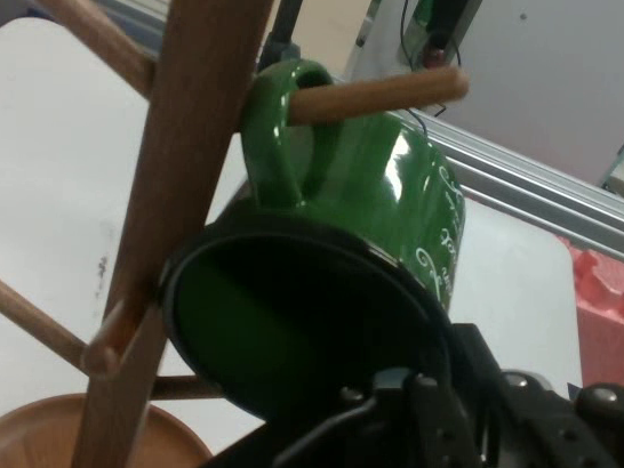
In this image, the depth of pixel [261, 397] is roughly 0.21m.
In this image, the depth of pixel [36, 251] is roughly 0.49m.
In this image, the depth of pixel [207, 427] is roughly 0.42m.
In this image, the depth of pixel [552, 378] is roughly 0.55m.
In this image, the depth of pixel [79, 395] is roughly 0.39m.
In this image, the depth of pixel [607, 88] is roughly 1.02m.
